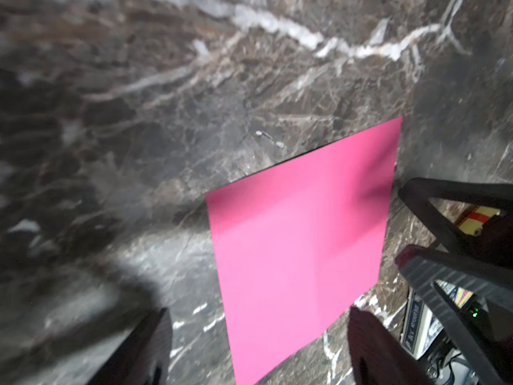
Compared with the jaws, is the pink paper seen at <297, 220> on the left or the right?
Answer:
right
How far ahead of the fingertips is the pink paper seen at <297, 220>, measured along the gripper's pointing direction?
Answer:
4.3 centimetres
